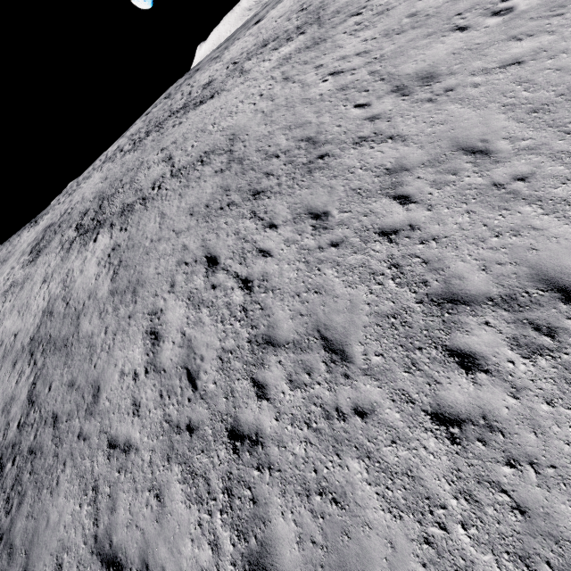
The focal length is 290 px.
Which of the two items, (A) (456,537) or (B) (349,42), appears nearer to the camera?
(A) (456,537)

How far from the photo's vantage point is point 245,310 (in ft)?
26.3

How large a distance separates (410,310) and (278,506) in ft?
14.4

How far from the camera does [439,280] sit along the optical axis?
5.78m

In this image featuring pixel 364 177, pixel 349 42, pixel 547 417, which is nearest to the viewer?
pixel 547 417

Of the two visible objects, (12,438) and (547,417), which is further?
(12,438)

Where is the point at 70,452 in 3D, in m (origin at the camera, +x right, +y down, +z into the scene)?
(-6.38, 4.95, 8.45)

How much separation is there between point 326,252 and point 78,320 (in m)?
12.2

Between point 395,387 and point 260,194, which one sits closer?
point 395,387

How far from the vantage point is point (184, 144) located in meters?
20.2

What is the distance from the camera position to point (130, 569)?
5.76 m

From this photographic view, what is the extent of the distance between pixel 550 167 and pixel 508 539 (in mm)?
6533

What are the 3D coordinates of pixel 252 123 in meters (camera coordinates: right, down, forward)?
(-1.71, -8.51, 15.00)

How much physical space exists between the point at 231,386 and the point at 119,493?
12.1ft

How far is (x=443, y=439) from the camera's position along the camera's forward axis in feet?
14.7

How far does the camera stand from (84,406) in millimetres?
9344

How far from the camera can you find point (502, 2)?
8961 mm

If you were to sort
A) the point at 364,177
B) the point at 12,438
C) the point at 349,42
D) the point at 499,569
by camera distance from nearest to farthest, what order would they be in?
the point at 499,569, the point at 364,177, the point at 12,438, the point at 349,42

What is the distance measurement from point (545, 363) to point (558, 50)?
26.1ft

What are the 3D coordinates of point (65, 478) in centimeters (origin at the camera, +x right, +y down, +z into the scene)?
(-614, 539, 796)

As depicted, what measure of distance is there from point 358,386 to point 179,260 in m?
8.59

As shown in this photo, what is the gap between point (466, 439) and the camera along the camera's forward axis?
4359 mm

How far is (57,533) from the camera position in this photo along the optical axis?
709cm
